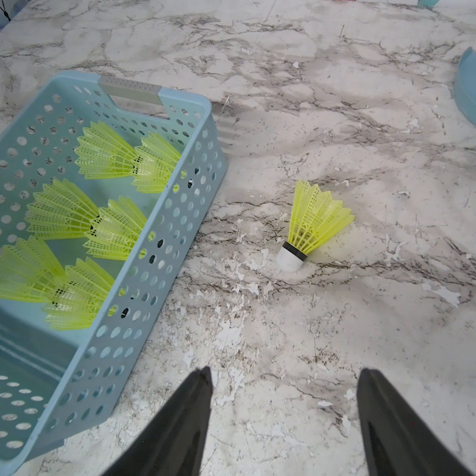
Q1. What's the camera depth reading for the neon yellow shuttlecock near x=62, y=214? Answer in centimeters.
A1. 27.1

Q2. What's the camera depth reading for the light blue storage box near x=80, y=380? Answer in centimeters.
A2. 18.3

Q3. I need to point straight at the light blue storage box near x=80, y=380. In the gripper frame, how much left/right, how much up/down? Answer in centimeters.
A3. left by 13.6 and down by 7.7

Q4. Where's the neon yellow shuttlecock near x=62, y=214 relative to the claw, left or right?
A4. left

